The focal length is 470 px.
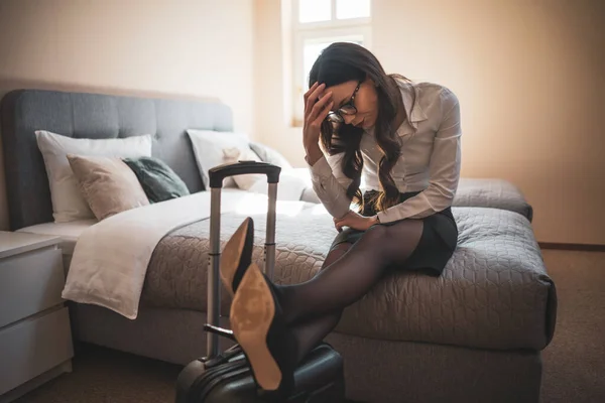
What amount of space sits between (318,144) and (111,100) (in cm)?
137

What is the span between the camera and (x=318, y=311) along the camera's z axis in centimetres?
117

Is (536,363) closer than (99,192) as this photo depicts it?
Yes

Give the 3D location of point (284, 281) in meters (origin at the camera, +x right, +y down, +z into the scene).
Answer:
(-0.06, 0.26, 1.53)

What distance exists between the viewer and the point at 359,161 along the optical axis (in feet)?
5.35

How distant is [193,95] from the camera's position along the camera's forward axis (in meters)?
3.31

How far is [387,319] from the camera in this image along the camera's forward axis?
1399mm

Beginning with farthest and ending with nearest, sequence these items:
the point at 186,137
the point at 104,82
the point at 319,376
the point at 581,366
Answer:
the point at 186,137
the point at 104,82
the point at 581,366
the point at 319,376

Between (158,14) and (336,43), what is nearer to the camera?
(336,43)

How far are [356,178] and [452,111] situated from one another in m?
0.38

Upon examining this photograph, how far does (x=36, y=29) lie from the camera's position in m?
2.09

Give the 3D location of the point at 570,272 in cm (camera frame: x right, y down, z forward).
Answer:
(173, 46, 305)

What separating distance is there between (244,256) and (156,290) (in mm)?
705

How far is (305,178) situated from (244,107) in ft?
4.62

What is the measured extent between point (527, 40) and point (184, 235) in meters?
3.07

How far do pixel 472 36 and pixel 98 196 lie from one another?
300cm

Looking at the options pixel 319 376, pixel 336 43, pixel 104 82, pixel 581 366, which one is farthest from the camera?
pixel 104 82

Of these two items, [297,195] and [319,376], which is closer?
[319,376]

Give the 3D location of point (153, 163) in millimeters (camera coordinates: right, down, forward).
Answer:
(-745, -189, 2373)

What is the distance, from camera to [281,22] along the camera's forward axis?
421 cm

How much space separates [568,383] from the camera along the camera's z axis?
1.73 m

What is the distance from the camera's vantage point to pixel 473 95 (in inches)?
146

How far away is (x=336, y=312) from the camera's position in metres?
1.25
